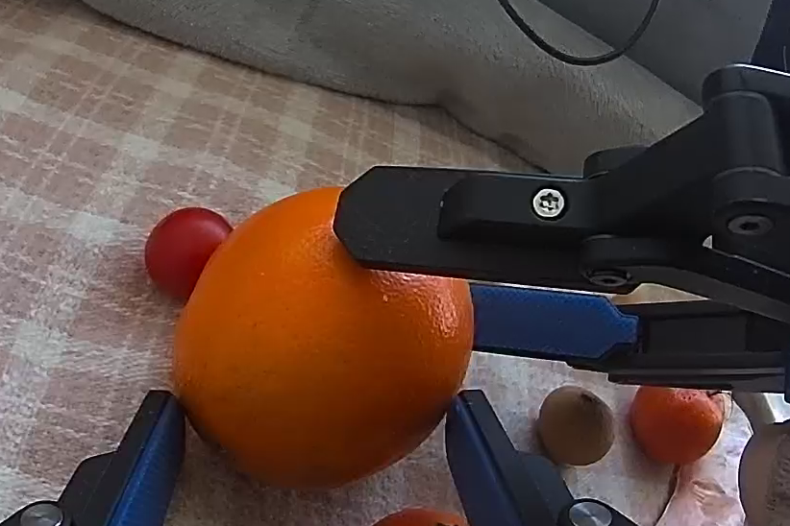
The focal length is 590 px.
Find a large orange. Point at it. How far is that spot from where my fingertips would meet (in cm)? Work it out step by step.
Where the fingertips would meet: pixel (315, 405), depth ≈ 13.1 cm
Large orange: pixel (319, 368), depth ≈ 10.1 cm
Forward = object depth - fingertip depth = 10.1 - 13.1 = -3.0 cm
Right of the fingertips ≈ 0.1 cm
Down from the fingertips ≈ -1.5 cm
Straight-line distance = sqrt(forward^2 + right^2 + down^2) = sqrt((-3.0)^2 + 0.1^2 + (-1.5)^2) = 3.4 cm
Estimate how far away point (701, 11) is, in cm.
26.1
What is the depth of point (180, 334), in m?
0.115
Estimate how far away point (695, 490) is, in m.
0.185
